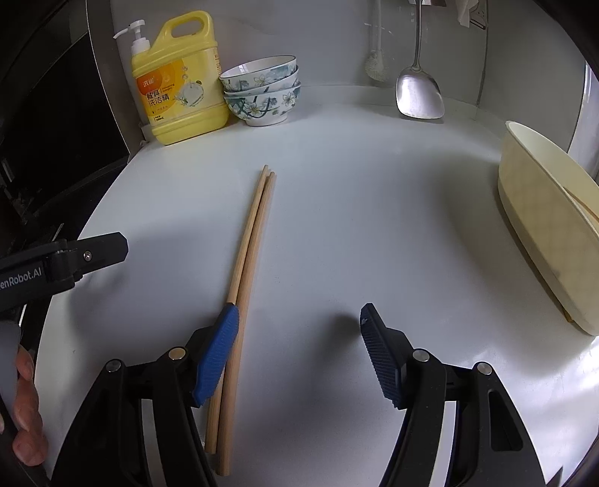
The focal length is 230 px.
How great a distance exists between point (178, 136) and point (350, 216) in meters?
0.322

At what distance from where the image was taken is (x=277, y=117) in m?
0.310

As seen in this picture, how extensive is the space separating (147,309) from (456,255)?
0.758 feet

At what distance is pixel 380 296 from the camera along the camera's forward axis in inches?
5.21

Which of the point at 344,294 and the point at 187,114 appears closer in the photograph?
the point at 344,294

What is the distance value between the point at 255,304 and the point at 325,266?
0.051 metres

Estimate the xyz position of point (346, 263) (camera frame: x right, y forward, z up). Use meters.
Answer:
(0.031, 0.150, -0.013)

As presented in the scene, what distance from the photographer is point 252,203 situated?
0.627 feet

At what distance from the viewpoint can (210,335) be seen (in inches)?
3.35

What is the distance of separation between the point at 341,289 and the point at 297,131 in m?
0.245

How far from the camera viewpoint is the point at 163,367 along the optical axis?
61 mm

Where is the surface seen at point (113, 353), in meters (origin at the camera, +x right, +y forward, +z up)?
(-0.134, 0.112, -0.077)

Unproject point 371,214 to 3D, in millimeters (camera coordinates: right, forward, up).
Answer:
(58, 179, 24)

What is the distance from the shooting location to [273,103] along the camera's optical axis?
0.278 meters

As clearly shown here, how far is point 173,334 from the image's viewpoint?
0.404ft

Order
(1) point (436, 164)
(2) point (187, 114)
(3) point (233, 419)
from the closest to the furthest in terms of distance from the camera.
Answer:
(3) point (233, 419) → (1) point (436, 164) → (2) point (187, 114)

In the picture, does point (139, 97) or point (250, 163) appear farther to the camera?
point (139, 97)

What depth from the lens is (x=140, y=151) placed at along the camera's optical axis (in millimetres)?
350

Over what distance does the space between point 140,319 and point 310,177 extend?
0.191m

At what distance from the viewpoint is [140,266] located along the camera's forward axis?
0.530 ft

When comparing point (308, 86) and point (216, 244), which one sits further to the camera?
point (308, 86)

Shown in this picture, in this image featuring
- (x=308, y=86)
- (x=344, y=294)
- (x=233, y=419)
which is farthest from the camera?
(x=308, y=86)

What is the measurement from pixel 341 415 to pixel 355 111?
1.378 feet
